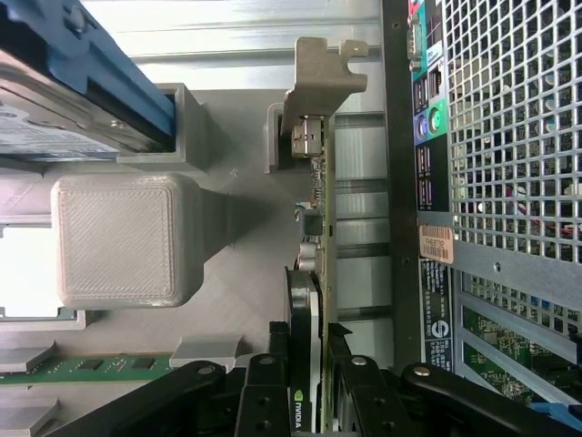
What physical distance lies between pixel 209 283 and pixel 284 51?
149 millimetres

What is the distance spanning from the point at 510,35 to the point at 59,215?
5.74 inches

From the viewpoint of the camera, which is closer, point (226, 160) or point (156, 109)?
point (156, 109)

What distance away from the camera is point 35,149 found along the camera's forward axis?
0.163m

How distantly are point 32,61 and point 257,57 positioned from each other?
15.8 cm

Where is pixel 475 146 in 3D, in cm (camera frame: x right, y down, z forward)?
(7.6, -3.1, 14.6)

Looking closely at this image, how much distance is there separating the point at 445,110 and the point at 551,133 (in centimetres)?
6.8

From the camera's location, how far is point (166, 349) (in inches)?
8.59

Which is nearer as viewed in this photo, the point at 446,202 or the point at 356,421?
the point at 356,421

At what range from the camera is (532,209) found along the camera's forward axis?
11.6 centimetres

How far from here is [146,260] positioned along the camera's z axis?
0.246 ft

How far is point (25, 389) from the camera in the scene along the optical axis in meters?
0.189

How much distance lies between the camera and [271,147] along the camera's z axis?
0.177 meters

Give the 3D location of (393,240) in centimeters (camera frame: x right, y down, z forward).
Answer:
(6.0, 1.1, 20.9)

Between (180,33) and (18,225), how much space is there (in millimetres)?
145

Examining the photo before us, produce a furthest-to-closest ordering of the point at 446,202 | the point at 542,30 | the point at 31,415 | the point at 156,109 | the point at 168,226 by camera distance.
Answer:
1. the point at 31,415
2. the point at 446,202
3. the point at 156,109
4. the point at 542,30
5. the point at 168,226

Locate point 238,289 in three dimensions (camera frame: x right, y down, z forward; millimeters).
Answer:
(-32, 41, 220)

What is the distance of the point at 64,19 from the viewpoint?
83mm

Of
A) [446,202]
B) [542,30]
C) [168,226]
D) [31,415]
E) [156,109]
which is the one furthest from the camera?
[31,415]

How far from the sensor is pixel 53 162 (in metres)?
0.204

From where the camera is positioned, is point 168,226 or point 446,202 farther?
point 446,202

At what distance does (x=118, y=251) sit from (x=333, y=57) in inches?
3.33

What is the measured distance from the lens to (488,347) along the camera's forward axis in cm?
20.8
